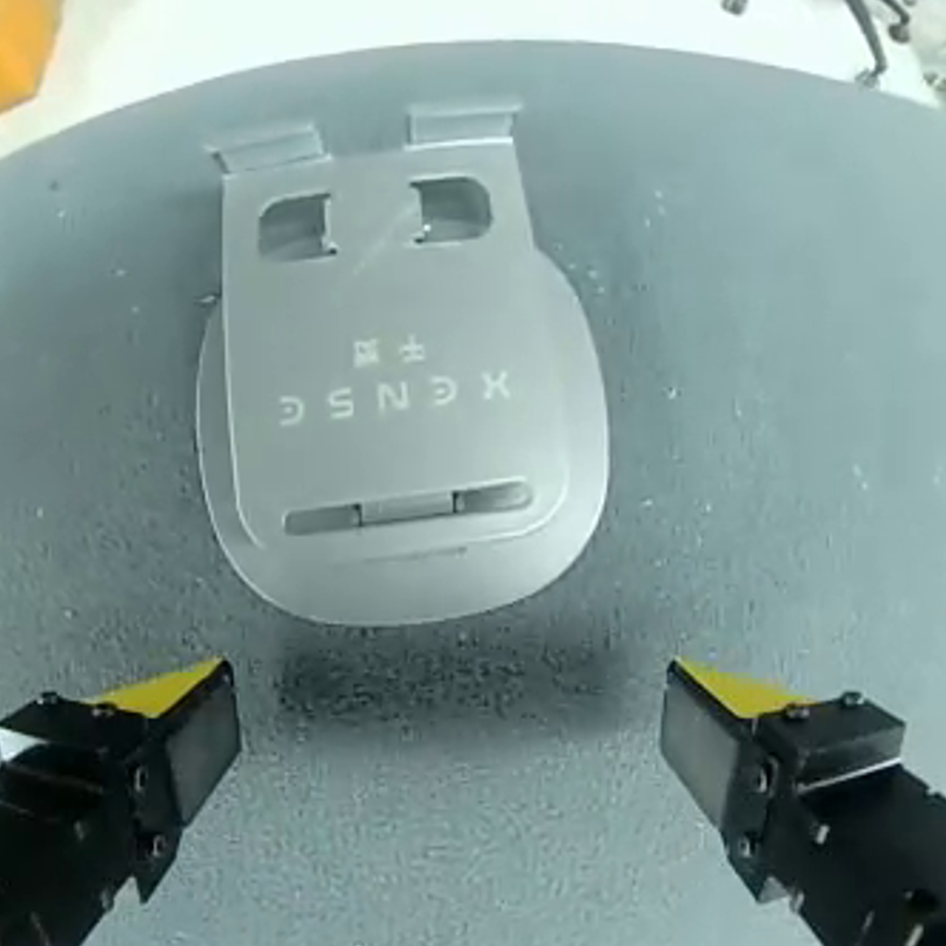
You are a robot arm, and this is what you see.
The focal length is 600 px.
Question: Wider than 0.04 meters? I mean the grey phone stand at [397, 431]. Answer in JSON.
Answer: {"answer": true}

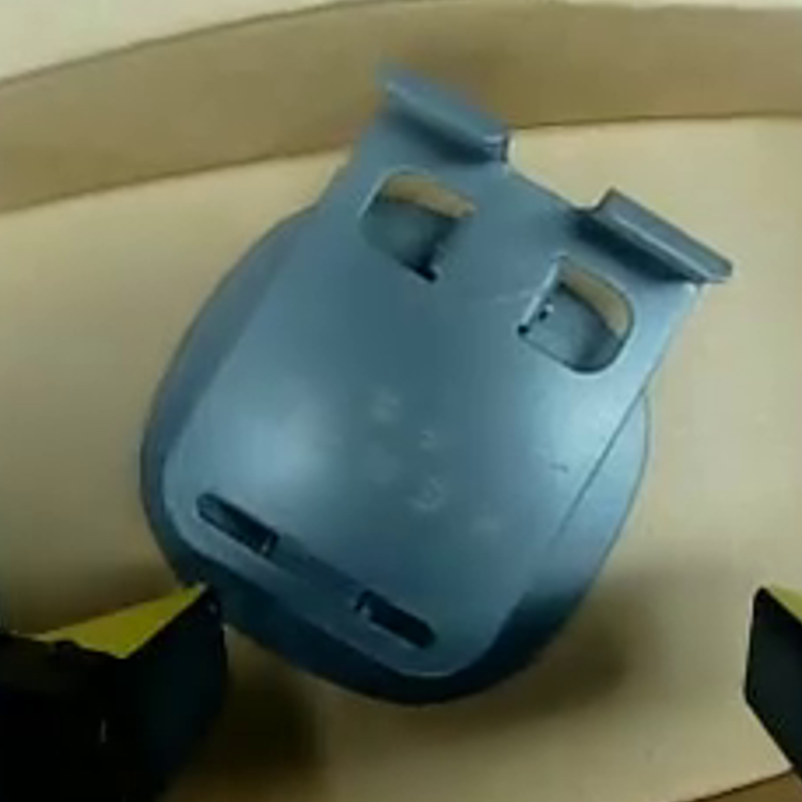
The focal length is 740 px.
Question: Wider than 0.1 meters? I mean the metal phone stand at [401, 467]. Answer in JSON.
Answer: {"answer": false}

